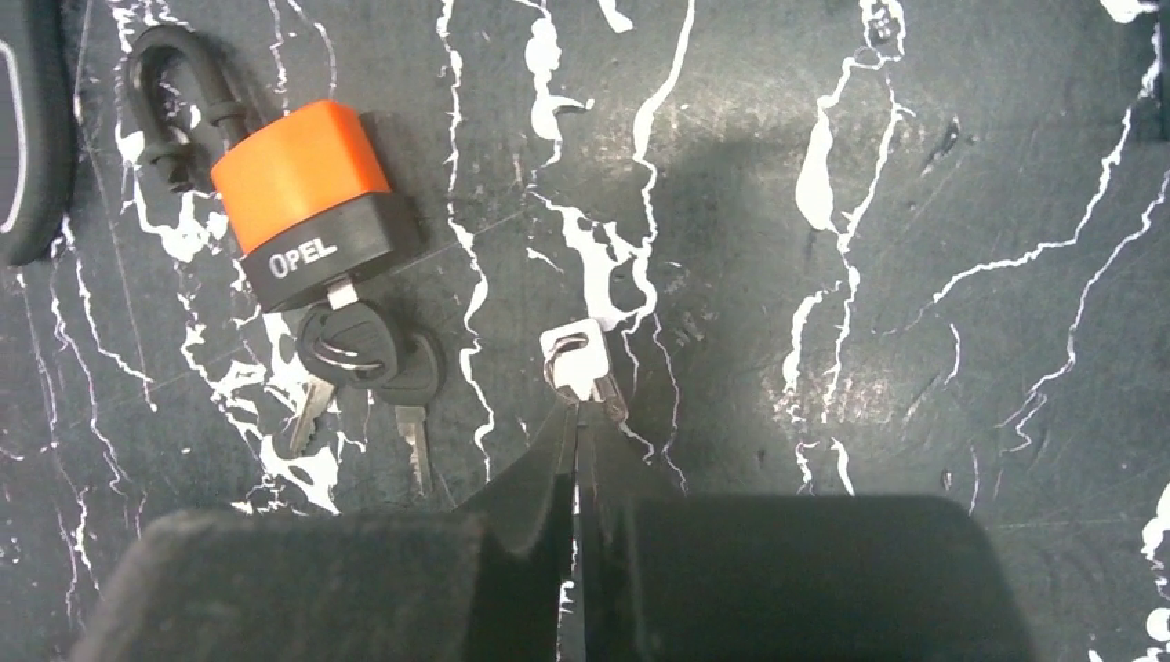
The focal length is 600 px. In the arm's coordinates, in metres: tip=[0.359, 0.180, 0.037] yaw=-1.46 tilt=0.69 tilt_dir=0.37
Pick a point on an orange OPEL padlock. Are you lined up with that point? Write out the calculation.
Orange OPEL padlock: pixel (311, 186)
Spot straight below the gripper: (569, 387)
Error right in the picture ≈ -0.059 m
Error up in the picture ≈ 0.054 m
Picture right, in the arm's axes = (cos(yaw), sin(yaw)) = (cos(-1.46), sin(-1.46)) = (0.111, -0.994)
Picture up, in the arm's axes = (-sin(yaw), cos(yaw)) = (0.994, 0.111)
Move = error right × picture right + error up × picture up = -0.059 × (0.111, -0.994) + 0.054 × (0.994, 0.111) = (0.047, 0.065) m
Target = tip + move = (0.359, 0.180) + (0.047, 0.065) = (0.406, 0.245) m
Distance to move = √(0.047² + 0.065²) = 0.080 m
Lined up (within 0.02 m)? 0.080 ≥ 0.02, so no
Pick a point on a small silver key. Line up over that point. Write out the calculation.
Small silver key: pixel (577, 353)
Spot straight below the gripper: (569, 387)
Error right in the picture ≈ 0.002 m
Error up in the picture ≈ 0.010 m
Picture right, in the arm's axes = (cos(yaw), sin(yaw)) = (cos(-1.46), sin(-1.46)) = (0.111, -0.994)
Picture up, in the arm's axes = (-sin(yaw), cos(yaw)) = (0.994, 0.111)
Move = error right × picture right + error up × picture up = 0.002 × (0.111, -0.994) + 0.010 × (0.994, 0.111) = (0.010, -0.001) m
Target = tip + move = (0.359, 0.180) + (0.010, -0.001) = (0.369, 0.179) m
Distance to move = √(0.010² + (-0.001)²) = 0.010 m
Lined up before moving (within 0.02 m)? 0.010 < 0.02, so yes
